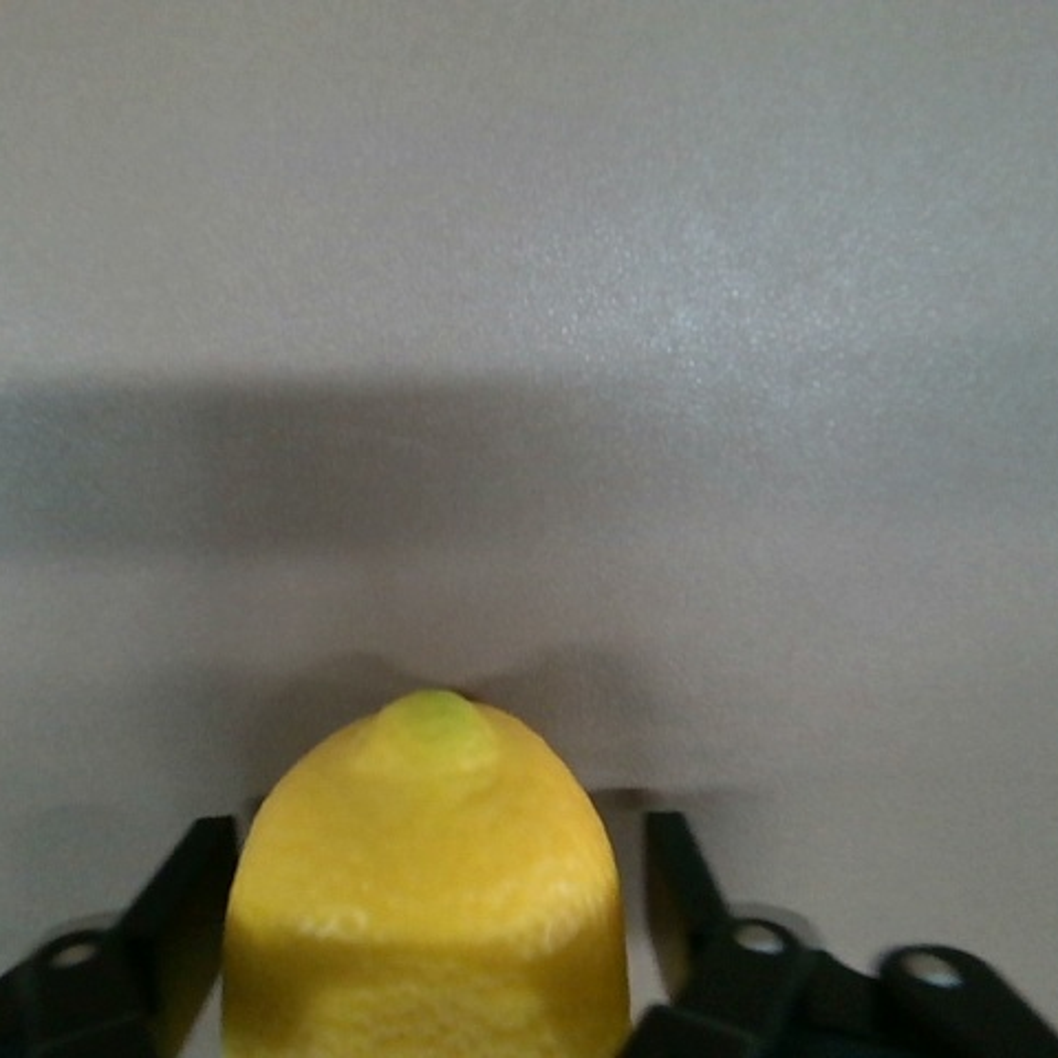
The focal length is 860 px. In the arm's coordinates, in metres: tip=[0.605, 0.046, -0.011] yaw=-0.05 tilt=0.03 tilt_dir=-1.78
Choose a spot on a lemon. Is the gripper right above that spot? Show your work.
Lemon: pixel (426, 904)
Where the gripper would land: (440, 842)
Offset right in the picture ≈ 0.001 m
Offset up in the picture ≈ 0.016 m (measured in the arm's xy plane; from this camera angle, the point appears below the landing spot)
Picture right, in the arm's axes = (cos(yaw), sin(yaw)) = (cos(-0.05), sin(-0.05)) = (0.999, -0.050)
Picture up, in the arm's axes = (-sin(yaw), cos(yaw)) = (0.050, 0.999)
Move = offset right × picture right + offset up × picture up = 0.001 × (0.999, -0.050) + 0.016 × (0.050, 0.999) = (0.002, 0.016) m
Target = tip + move = (0.605, 0.046) + (0.002, 0.016) = (0.607, 0.062) m
Distance to move = √(0.002² + 0.016²) = 0.016 m
Lined up (within 0.02 m)? 0.016 < 0.02, so yes
